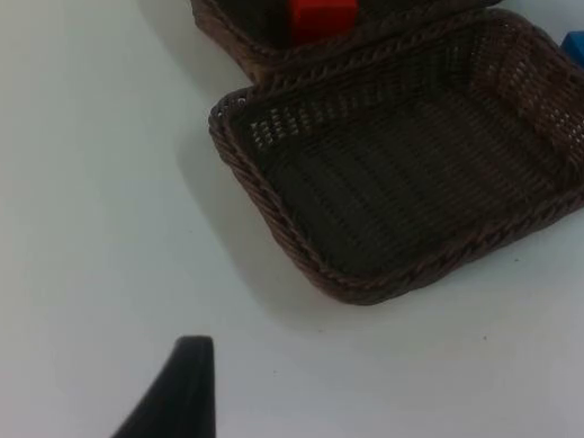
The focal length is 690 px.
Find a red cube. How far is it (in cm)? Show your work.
Position in the image: (322, 3)
Endpoints: (289, 7), (357, 3)
Span in pixels = √((357 - 289)² + (7 - 3)²) = 68 px
True span ≈ 5.5 cm
Distance = focal length × true span / span in pixels = 690 × 5.5 / 68 = 55.8 cm
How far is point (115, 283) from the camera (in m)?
0.479
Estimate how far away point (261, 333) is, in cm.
46.1
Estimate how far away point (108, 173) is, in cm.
54.0
